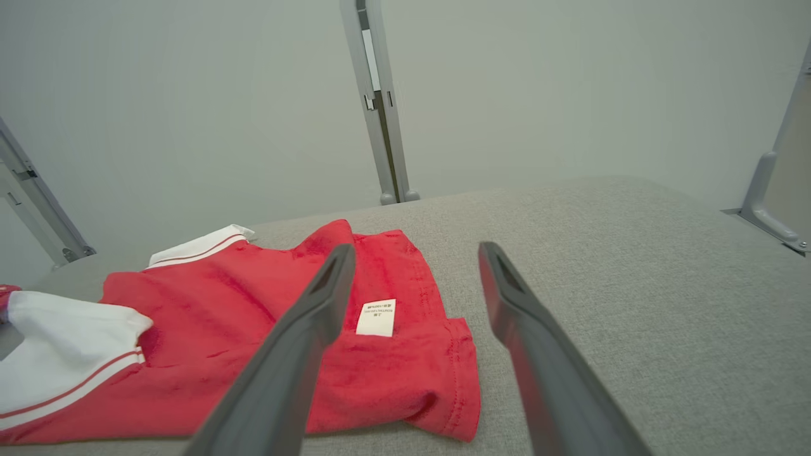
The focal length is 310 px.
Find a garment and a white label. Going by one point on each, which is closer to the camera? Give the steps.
Garment: at (215, 290), depth: about 33.3 cm
White label: at (376, 322), depth: about 23.0 cm
Comparison: 23.0 < 33.3
Closer: white label
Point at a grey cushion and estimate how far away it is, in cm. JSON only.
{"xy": [674, 292], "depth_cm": 25.7}
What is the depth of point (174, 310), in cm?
31.5
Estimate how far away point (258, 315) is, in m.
0.30
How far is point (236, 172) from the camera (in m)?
0.86
